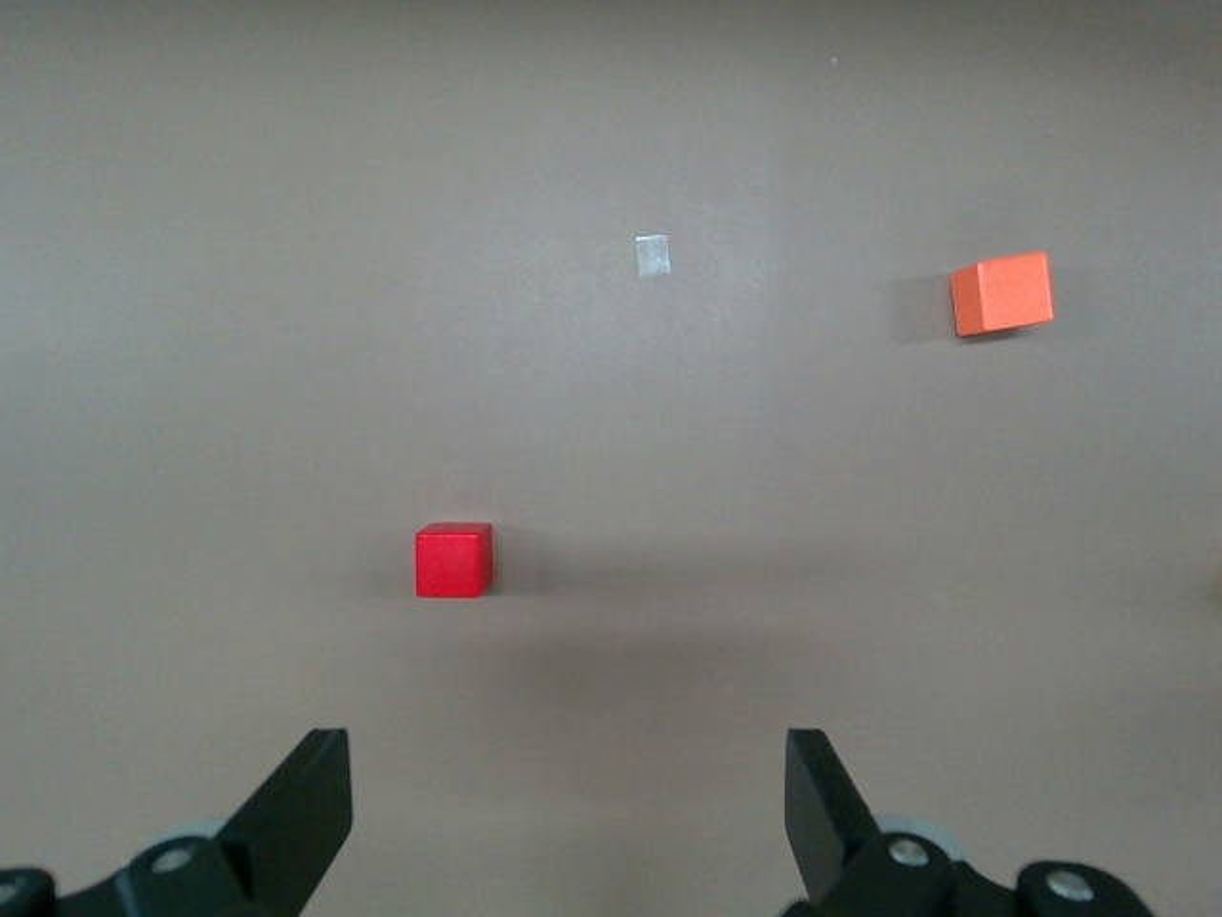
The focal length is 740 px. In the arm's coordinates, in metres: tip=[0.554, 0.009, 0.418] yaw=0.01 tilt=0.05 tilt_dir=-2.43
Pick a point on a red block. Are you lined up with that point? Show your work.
Red block: pixel (453, 558)
Going straight down, the gripper lands at: (623, 482)
Offset right in the image: about -0.122 m
Offset up in the image: about -0.046 m
Image right, in the arm's axes = (cos(yaw), sin(yaw)) = (cos(0.01), sin(0.01)) = (1.000, 0.010)
Image up, in the arm's axes = (-sin(yaw), cos(yaw)) = (-0.010, 1.000)
Move = offset right * image right + offset up * image up = -0.122 * (1.000, 0.010) + (-0.046) * (-0.010, 1.000) = (-0.122, -0.047) m
Goal = tip + move = (0.554, 0.009) + (-0.122, -0.047) = (0.432, -0.038) m
Distance to move = sqrt((-0.122)^2 + (-0.047)^2) = 0.131 m
Lined up (within 0.02 m)? 0.131 >= 0.02, so no
